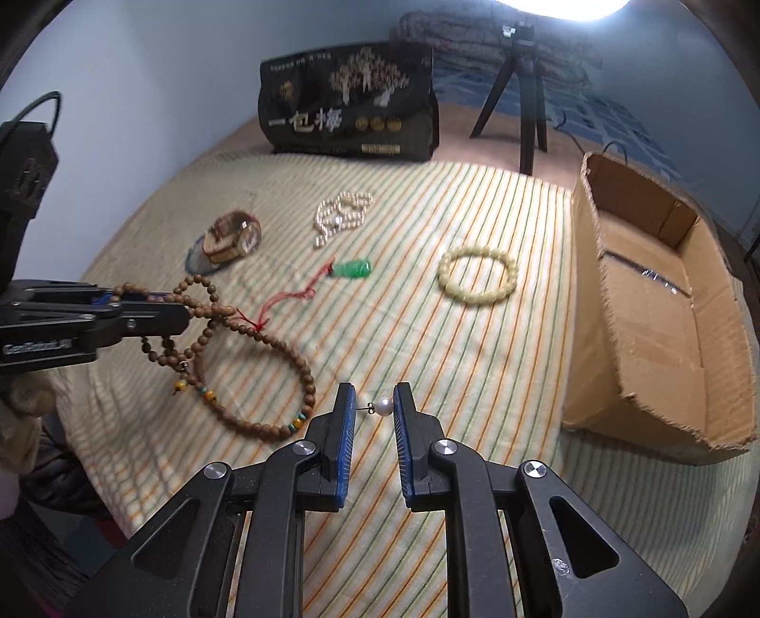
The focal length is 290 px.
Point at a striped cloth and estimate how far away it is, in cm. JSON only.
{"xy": [427, 361], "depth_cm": 17.3}
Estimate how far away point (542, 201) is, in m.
0.247
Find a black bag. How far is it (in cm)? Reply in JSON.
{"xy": [346, 104], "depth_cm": 27.7}
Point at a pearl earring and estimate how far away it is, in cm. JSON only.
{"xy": [384, 407], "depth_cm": 12.9}
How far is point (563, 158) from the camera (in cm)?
31.5
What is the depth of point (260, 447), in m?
0.154
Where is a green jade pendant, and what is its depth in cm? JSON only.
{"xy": [353, 269], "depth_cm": 21.8}
